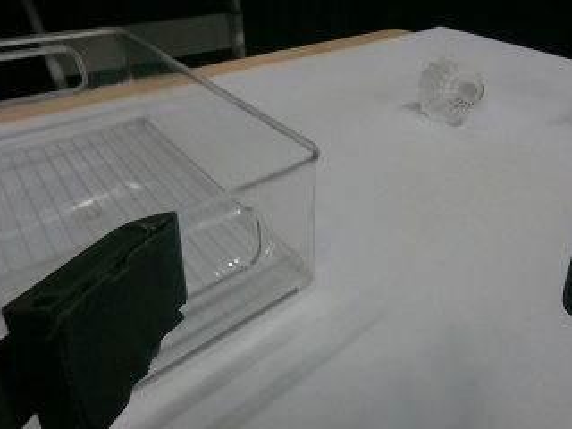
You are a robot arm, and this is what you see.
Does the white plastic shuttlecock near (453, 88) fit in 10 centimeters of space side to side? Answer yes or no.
yes
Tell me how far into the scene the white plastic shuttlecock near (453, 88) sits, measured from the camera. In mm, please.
384 millimeters
